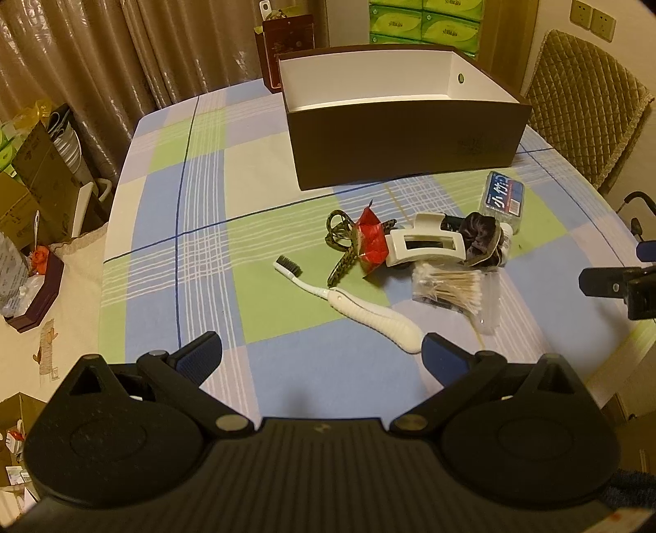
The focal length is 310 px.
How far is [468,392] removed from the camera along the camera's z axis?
0.070 metres

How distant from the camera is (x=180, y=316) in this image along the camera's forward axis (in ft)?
1.010

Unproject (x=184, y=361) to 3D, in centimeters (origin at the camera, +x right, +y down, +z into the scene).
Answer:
(-5.2, 3.7, 10.3)

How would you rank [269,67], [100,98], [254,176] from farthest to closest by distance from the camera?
[100,98], [269,67], [254,176]

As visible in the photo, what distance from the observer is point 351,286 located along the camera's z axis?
0.313 meters

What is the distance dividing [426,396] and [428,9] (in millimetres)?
729

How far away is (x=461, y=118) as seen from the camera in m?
0.328

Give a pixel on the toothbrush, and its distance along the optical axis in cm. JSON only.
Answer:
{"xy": [349, 304], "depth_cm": 28.9}

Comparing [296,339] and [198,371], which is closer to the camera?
[198,371]

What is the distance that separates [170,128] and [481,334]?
25.92 inches

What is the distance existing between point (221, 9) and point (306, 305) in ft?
4.882

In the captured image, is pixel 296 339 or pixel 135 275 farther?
pixel 135 275

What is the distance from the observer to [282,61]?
0.448 m

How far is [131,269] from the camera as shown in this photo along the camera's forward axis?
0.349m

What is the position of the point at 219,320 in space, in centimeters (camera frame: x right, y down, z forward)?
(-10.7, 6.1, 30.2)

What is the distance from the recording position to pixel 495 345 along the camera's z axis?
0.260 metres

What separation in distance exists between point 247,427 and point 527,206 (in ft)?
1.469

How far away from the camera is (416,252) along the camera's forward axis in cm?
28.3
